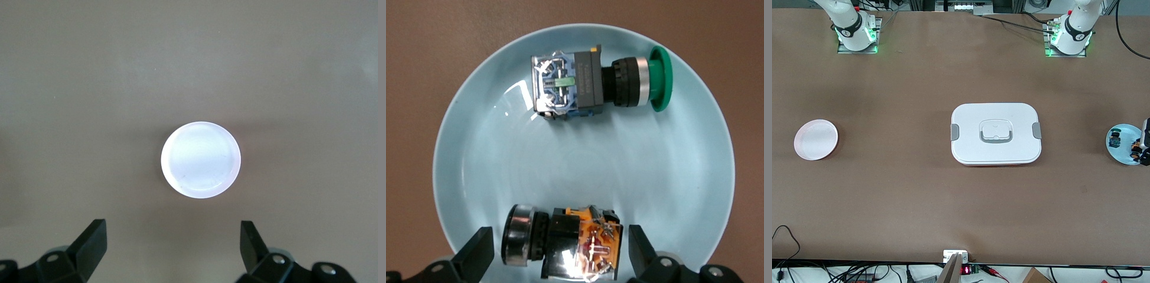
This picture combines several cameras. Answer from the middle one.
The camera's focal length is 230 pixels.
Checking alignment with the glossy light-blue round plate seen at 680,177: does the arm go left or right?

The answer is right.

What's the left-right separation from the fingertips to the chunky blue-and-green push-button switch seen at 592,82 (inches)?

Looks like 0.7 inches to the right.

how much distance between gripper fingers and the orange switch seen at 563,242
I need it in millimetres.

36 millimetres.

